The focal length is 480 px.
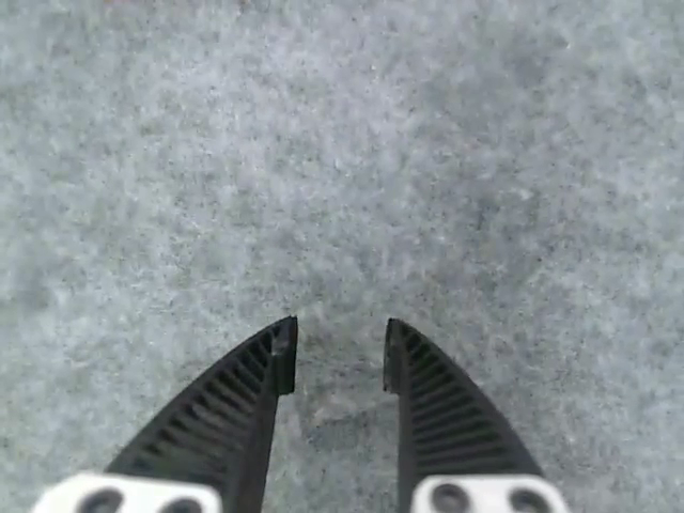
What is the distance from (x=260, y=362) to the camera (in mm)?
112

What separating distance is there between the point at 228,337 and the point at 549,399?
9.6 centimetres

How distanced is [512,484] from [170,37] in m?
0.149

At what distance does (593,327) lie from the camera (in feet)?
0.478

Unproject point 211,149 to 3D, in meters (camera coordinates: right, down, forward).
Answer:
(-0.042, -0.032, 0.145)

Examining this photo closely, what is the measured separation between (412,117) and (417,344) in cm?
7.2

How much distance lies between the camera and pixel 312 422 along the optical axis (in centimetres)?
13.7

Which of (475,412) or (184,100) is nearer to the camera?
(475,412)

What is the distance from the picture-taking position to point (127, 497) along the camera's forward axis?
0.070 m

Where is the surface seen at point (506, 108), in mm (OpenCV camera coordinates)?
(48, -47, 151)

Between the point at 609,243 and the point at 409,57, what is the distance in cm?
8.5

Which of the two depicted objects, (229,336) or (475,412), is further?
(229,336)

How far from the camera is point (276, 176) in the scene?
5.70 inches

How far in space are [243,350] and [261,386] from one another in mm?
13

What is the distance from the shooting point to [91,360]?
136 millimetres

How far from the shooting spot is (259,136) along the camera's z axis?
0.146m

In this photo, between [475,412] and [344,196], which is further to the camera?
[344,196]

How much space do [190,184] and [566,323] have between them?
120 mm

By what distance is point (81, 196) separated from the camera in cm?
14.1

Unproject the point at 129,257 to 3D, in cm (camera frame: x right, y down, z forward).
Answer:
(-6.4, 0.0, 14.0)

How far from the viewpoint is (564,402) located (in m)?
0.143
